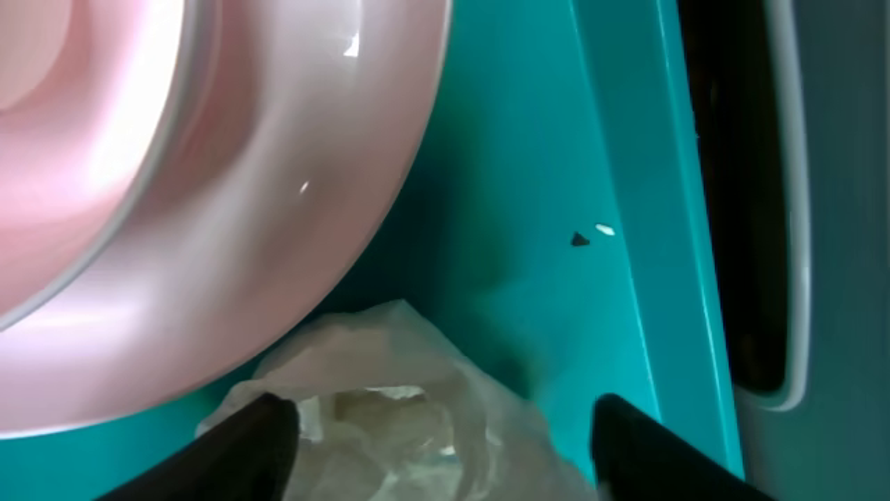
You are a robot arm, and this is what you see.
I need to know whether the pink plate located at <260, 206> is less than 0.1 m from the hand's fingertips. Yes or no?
yes
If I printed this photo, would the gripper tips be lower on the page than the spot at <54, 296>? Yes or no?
Yes.
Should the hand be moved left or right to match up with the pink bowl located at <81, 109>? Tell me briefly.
Should be left.
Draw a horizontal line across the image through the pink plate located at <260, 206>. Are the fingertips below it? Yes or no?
Yes.
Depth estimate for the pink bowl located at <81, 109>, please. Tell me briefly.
The camera is 0.095 m from the pink bowl located at <81, 109>.
